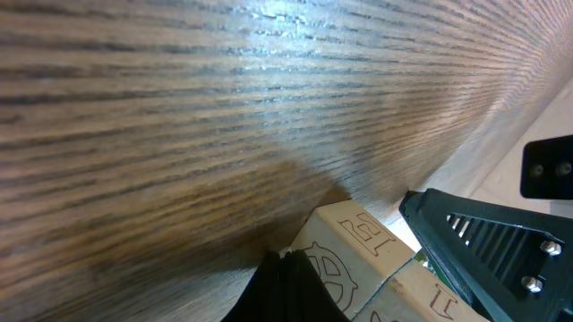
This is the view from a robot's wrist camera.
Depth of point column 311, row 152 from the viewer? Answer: Point column 311, row 152 sits about 7.5 cm away.
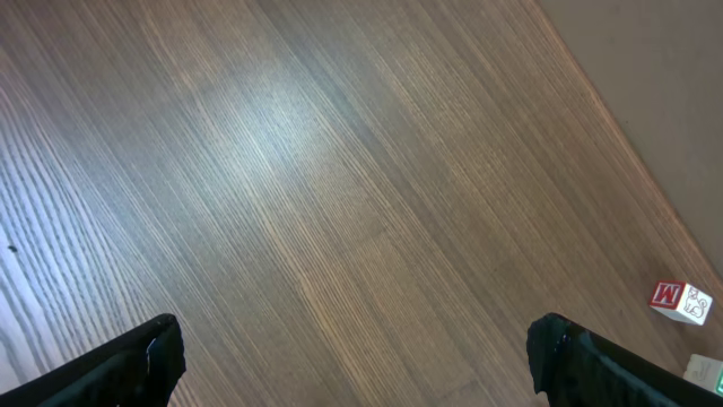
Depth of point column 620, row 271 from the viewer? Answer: Point column 620, row 271 sits about 37.8 cm away.
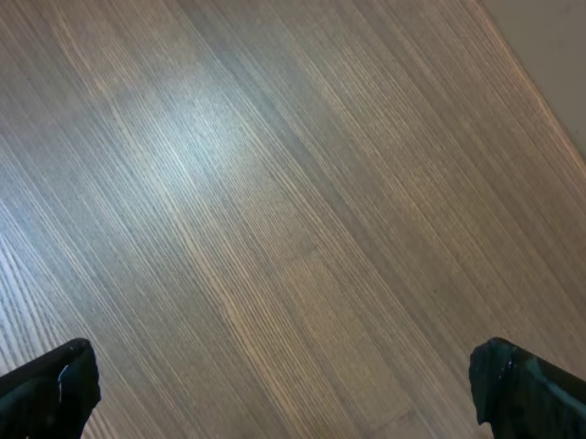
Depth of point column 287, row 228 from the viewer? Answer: Point column 287, row 228 sits about 35.5 cm away.
